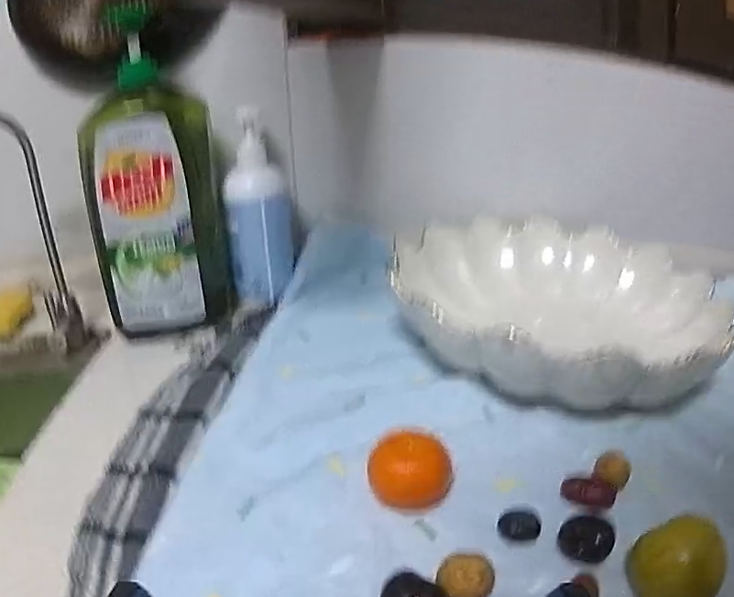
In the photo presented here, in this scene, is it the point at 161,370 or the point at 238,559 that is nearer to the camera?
the point at 238,559

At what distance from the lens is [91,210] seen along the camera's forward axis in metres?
0.43

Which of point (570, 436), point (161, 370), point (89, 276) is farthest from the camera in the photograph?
point (89, 276)

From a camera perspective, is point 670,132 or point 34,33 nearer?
point 34,33

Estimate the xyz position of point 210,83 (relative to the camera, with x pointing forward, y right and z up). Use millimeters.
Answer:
(505, -145, 214)

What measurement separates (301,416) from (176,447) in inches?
3.28

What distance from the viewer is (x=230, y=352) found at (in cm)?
42.7

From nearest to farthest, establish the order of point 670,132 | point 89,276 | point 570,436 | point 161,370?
point 570,436 < point 161,370 < point 670,132 < point 89,276

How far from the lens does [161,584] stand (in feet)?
0.75

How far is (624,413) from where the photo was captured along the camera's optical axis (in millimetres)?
358

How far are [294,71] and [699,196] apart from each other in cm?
44.3

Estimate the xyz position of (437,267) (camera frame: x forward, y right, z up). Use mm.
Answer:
(506, 63, 29)

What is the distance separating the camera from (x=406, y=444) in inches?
11.19

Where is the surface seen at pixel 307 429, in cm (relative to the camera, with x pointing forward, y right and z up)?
(34.4, -3.7, -8.1)

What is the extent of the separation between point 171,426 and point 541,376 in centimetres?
24.0

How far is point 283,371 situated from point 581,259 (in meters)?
0.31

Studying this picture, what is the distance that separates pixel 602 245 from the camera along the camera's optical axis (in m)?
0.53

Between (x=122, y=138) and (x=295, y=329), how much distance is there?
0.712ft

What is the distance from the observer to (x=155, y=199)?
1.421ft

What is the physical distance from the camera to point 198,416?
362 millimetres

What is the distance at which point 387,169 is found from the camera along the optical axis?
54.6cm

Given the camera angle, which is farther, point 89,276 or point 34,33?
point 89,276

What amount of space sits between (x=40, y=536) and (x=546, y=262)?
48.5 cm
